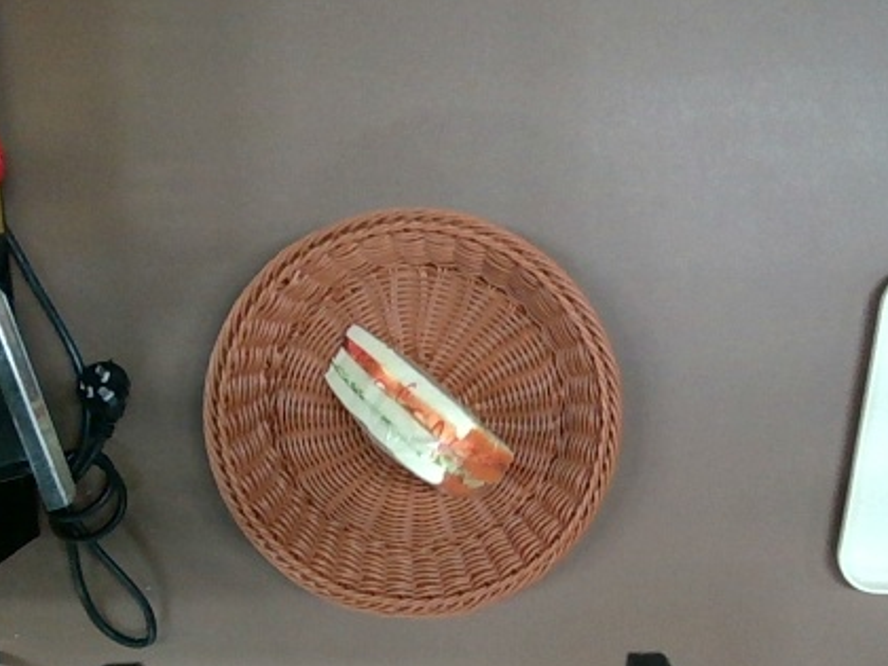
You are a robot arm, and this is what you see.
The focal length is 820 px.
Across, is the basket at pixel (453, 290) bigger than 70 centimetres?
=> nope
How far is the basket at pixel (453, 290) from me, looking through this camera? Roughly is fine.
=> 60 centimetres
